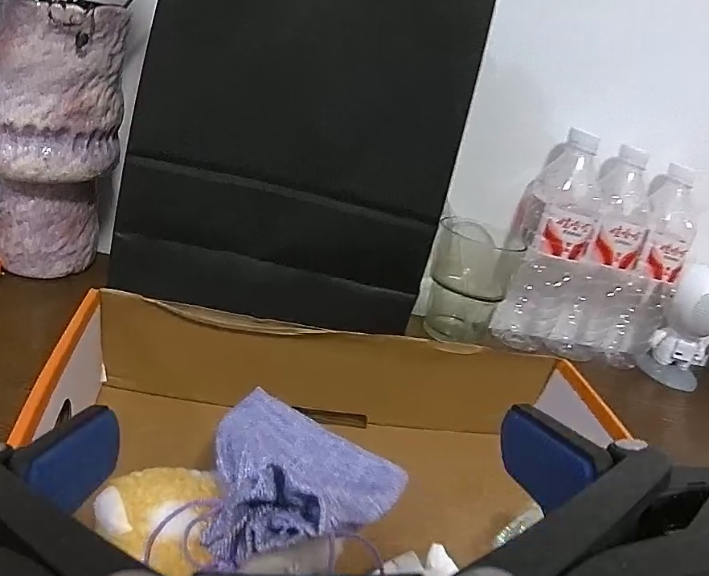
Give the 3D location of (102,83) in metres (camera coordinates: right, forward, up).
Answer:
(-0.202, 0.434, 0.165)

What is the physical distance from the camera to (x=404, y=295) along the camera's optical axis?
1.613 ft

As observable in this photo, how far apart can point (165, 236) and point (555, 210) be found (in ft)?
1.147

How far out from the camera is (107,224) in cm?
54.4

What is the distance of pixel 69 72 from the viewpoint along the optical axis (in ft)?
1.324

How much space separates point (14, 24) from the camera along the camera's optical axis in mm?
376

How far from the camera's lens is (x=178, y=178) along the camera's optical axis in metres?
0.444

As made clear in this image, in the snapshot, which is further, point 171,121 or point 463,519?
point 171,121

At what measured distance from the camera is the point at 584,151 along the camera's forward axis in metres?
0.536

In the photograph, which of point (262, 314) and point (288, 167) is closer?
point (288, 167)

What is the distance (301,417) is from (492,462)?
16.3 centimetres

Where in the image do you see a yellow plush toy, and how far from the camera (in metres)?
(153,499), 0.224 metres

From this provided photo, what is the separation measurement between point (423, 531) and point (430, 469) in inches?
2.31

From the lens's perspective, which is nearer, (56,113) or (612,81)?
(56,113)

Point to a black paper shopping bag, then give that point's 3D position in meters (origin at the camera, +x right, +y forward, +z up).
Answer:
(305, 125), at (-0.036, 0.440, 0.122)

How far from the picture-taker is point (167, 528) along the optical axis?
8.47 inches

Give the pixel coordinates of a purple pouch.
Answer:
[299, 480]

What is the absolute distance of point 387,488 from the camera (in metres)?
0.288

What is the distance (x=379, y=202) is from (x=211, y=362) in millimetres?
180

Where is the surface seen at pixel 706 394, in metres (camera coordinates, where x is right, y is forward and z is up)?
(0.406, 0.600, -0.125)
